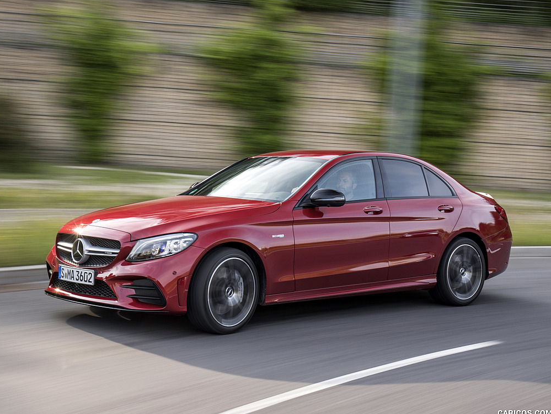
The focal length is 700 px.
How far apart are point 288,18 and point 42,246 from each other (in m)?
17.1

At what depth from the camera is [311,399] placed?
442 cm

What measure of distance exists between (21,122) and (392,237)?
14.3 metres

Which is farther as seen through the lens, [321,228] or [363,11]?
[363,11]

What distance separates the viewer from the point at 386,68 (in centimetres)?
2282

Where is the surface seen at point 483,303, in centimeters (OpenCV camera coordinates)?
(234, 109, 787)

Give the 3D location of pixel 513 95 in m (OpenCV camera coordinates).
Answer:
(8.31, -3.89, 24.54)

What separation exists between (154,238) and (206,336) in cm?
93

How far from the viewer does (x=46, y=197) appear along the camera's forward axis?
13966mm

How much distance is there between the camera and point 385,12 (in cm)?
2648

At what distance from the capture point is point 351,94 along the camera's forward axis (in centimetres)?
2389

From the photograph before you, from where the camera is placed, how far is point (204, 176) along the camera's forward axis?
2091 centimetres

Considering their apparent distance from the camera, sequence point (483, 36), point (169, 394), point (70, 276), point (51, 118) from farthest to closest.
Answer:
point (483, 36) → point (51, 118) → point (70, 276) → point (169, 394)

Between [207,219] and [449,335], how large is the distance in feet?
7.88

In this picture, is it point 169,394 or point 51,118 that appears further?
point 51,118

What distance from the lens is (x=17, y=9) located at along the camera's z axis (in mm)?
22966

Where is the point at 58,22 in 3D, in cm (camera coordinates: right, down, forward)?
(-647, -551, 2101)

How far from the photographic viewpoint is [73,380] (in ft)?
15.2

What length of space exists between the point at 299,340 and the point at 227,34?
18172 millimetres

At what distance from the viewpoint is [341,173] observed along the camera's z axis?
6.89 meters

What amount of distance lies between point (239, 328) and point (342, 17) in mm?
21819

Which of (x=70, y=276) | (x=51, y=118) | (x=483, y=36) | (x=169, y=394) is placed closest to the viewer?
(x=169, y=394)

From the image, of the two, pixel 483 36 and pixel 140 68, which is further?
pixel 483 36
